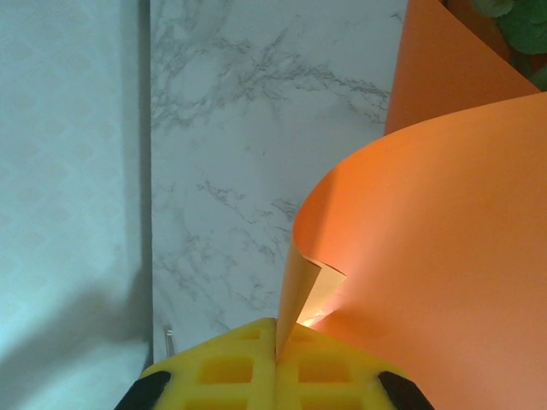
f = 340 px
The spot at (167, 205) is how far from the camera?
Maybe 20 inches.
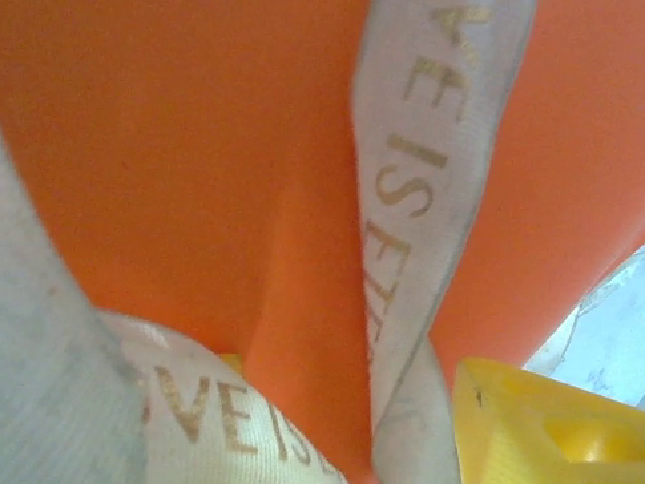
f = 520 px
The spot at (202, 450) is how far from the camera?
Maybe 3 inches.
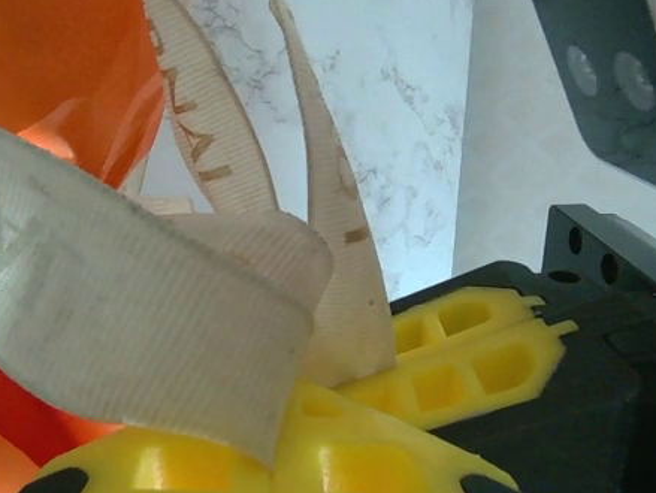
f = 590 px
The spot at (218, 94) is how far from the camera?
Maybe 4 inches.
